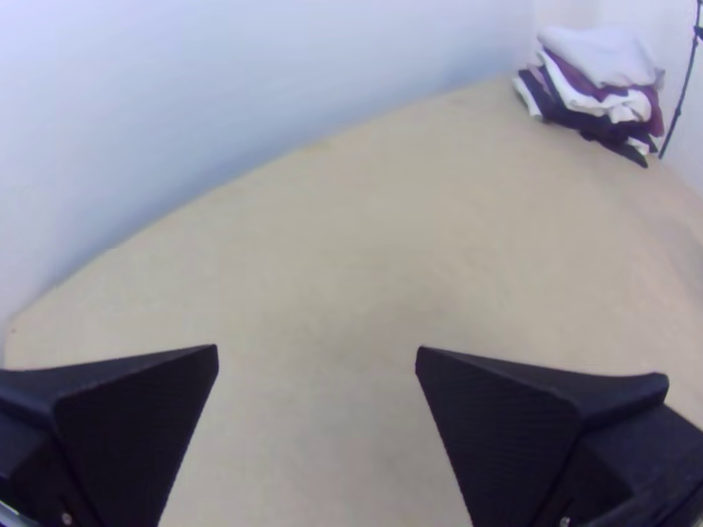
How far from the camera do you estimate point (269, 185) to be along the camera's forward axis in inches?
17.88

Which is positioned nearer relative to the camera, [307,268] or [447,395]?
[447,395]

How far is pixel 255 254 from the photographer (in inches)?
14.76

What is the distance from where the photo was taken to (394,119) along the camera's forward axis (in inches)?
21.82

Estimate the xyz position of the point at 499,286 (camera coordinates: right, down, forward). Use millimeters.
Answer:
(155, 23, 329)

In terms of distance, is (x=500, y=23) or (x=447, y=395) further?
(x=500, y=23)

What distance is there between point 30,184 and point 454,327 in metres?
0.54

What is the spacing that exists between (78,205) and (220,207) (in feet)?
0.70

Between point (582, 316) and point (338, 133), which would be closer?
point (582, 316)

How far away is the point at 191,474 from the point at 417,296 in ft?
0.88

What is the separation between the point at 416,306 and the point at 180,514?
290mm

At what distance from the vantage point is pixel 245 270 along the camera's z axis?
36.0cm

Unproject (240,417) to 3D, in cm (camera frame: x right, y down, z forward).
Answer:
(-9.3, 13.2, 25.8)

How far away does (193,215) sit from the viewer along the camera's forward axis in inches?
16.85

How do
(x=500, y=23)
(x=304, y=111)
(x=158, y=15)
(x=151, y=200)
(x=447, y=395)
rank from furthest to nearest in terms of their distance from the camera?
(x=500, y=23), (x=304, y=111), (x=151, y=200), (x=158, y=15), (x=447, y=395)

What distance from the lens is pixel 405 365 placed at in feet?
0.93

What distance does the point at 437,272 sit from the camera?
0.34m

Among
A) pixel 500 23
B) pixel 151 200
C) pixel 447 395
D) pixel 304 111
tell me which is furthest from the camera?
pixel 500 23

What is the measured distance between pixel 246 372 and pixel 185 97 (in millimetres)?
363

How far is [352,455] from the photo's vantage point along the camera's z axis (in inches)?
9.34

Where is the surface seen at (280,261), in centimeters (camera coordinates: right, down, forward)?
(-7.7, -0.3, 36.6)

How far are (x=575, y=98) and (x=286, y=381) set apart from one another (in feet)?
2.07

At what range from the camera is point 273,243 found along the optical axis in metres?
0.38
